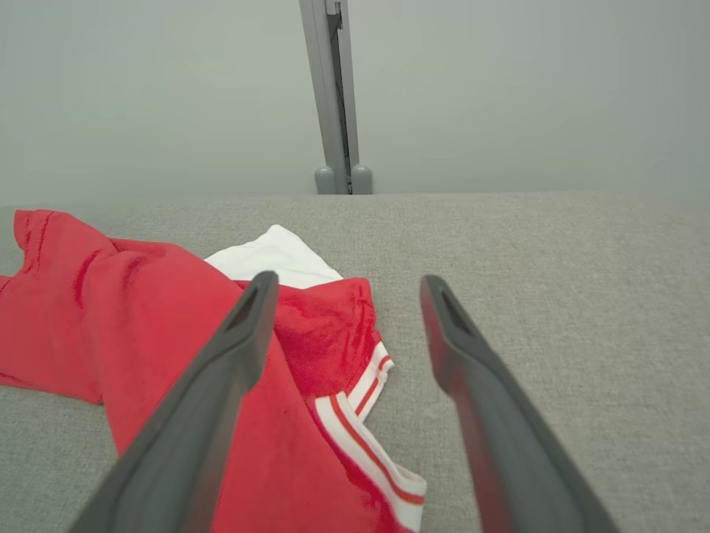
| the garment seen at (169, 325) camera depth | 8.8 in |
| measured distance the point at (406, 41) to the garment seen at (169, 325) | 20.0 in |
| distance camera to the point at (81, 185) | 30.6 in |
